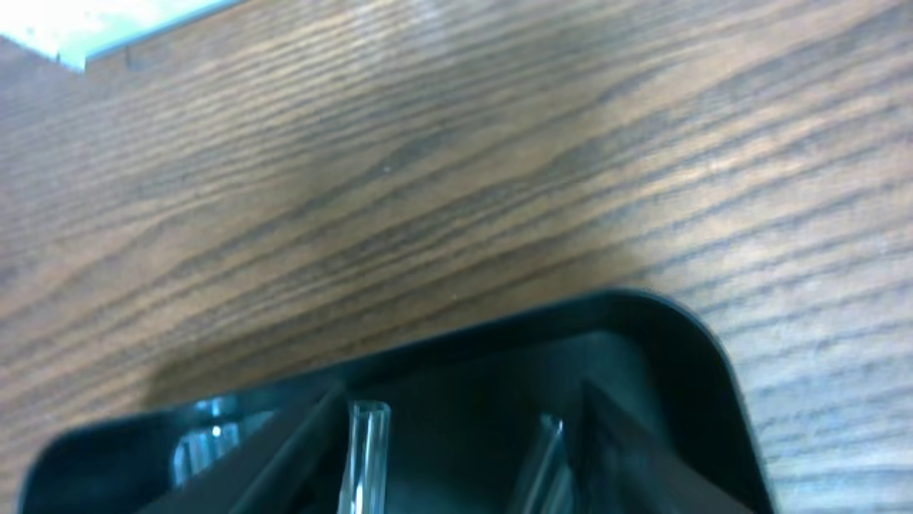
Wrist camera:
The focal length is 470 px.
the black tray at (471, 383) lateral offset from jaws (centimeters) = right by 0.4
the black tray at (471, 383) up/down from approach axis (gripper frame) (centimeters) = down by 2.9
